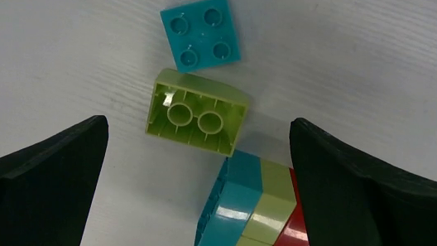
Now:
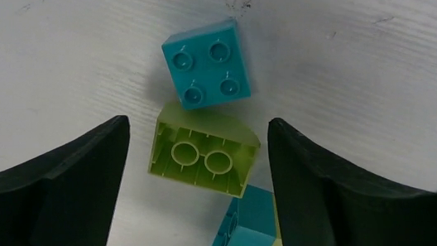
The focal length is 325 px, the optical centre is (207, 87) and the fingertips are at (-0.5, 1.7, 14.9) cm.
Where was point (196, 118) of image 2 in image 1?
[191, 80]
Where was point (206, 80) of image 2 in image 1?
[200, 44]
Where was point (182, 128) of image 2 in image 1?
[178, 90]
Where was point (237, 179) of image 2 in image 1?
[228, 138]
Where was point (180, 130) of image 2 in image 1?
[175, 91]
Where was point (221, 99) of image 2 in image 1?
[214, 62]
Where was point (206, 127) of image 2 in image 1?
[199, 88]
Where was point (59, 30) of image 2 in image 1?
[64, 0]
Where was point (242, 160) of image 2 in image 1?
[232, 120]
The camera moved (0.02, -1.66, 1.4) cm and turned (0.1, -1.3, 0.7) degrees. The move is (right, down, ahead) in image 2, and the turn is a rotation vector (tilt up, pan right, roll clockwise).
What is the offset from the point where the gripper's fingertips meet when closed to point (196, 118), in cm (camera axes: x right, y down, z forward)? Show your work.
In image 1: (191, 80)
Lens distortion: small
With the camera's turn undone = (191, 80) rotated by (-0.1, 1.3, -0.7) degrees = (198, 81)
Parallax in y = 81 - 118 = -37 px
Pixels from centre = 81 - 87 = -6 px
Depth = (focal length * move down - pixels from centre * move ahead) / parallax = (325 * (-1.66) - (-6) * 1.4) / (-37) = (-539.5 - (-8.4)) / (-37) = -531.1 / (-37) = 14.4 cm
Right of the camera = (x - centre x) * depth / focal length = (196 - 207) * 14.4 / 325 = -0.5 cm
Down from the camera = (y - centre y) * depth / focal length = (118 - 87) * 14.4 / 325 = 1.4 cm
From the fingertips = (right, down, depth) - fingertips = (-0.5, 1.4, 14.4) - (-0.5, 1.7, 14.9) = (0.0, -0.3, -0.5) cm
Between the fingers? yes
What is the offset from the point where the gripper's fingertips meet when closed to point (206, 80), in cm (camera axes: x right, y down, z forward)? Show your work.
In image 1: (200, 44)
Lens distortion: small
With the camera's turn undone = (200, 44) rotated by (-0.1, 1.3, -0.7) degrees = (207, 45)
Parallax in y = 45 - 80 = -35 px
Pixels from centre = 45 - 87 = -42 px
Depth = (focal length * move down - pixels from centre * move ahead) / parallax = (325 * (-1.66) - (-42) * 1.4) / (-35) = (-539.5 - (-58.8)) / (-35) = -480.7 / (-35) = 13.7 cm
Right of the camera = (x - centre x) * depth / focal length = (206 - 207) * 13.7 / 325 = 0.0 cm
Down from the camera = (y - centre y) * depth / focal length = (80 - 87) * 13.7 / 325 = -0.3 cm
From the fingertips = (right, down, depth) - fingertips = (0.0, -0.3, 13.7) - (-0.5, 1.7, 14.9) = (0.5, -2.0, -1.2) cm
Between the fingers? no
